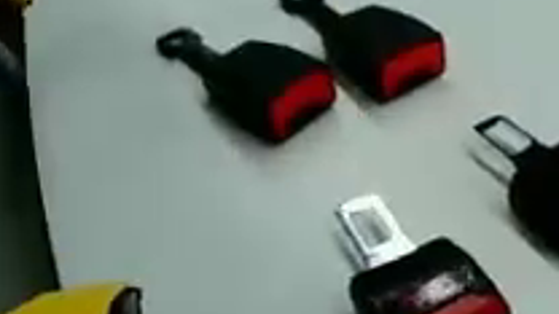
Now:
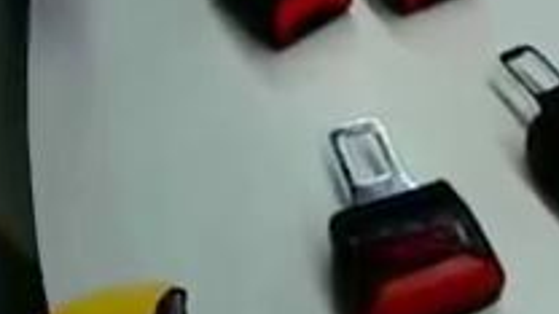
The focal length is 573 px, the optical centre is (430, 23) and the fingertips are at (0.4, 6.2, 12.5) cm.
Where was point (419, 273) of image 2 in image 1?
out of view
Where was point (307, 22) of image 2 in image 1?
[299, 118]
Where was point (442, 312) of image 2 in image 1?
out of view
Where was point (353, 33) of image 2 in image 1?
[340, 123]
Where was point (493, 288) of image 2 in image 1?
out of view
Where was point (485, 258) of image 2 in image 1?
[491, 297]
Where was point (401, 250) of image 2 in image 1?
[416, 300]
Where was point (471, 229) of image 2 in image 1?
[475, 273]
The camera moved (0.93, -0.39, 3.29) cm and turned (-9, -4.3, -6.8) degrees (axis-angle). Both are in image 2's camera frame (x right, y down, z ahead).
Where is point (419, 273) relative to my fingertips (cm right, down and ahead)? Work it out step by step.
In image 1: out of view, so can't triangulate
Depth ≈ 17.0 cm
Right of the camera ≈ -0.4 cm
Down from the camera ≈ 8.0 cm
Offset = (right, down, depth) - fingertips = (-0.4, 8.0, 17.0) - (0.4, 6.2, 12.5) = (-0.8, 1.8, 4.5) cm
If I closed now, would that point be between the fingertips? no
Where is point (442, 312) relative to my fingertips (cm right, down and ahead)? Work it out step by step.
In image 1: out of view, so can't triangulate
Depth ≈ 17.1 cm
Right of the camera ≈ 0.4 cm
Down from the camera ≈ 9.5 cm
Offset = (right, down, depth) - fingertips = (0.4, 9.5, 17.1) - (0.4, 6.2, 12.5) = (0.0, 3.3, 4.6) cm
If I closed now, would that point be between the fingertips? no
